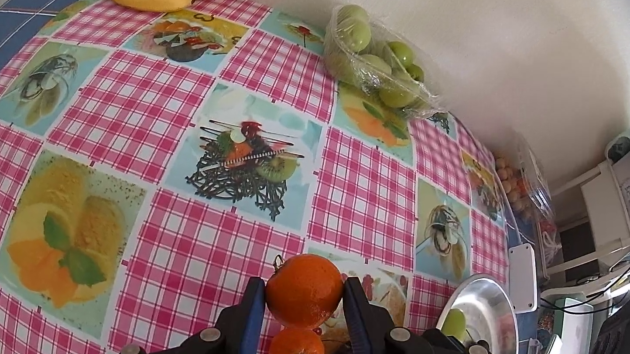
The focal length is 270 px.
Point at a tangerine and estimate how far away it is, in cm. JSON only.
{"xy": [303, 291], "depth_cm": 11.0}
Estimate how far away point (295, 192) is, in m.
0.23
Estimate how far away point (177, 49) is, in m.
0.22
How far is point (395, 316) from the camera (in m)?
0.23
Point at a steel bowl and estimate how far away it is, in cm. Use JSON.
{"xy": [483, 301], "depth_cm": 28.5}
